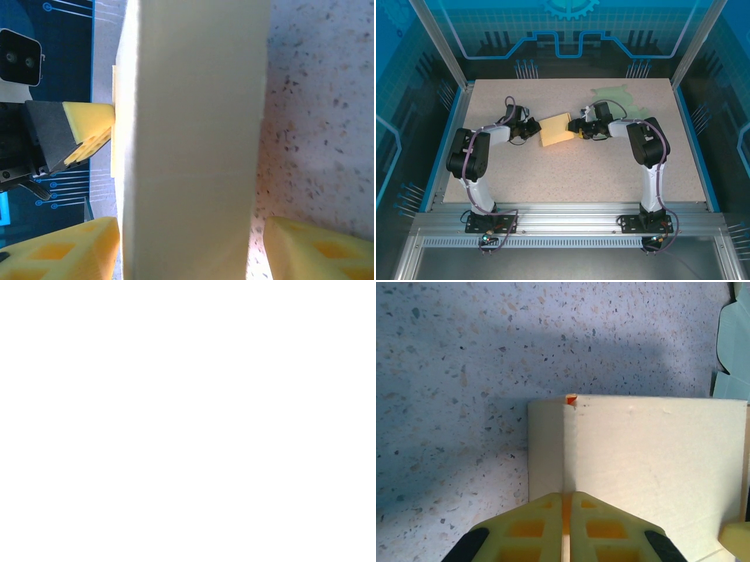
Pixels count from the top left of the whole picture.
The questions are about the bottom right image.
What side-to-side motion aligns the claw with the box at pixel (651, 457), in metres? Close to 0.042 m right.
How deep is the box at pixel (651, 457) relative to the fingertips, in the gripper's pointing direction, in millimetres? 25 mm along the approach axis.
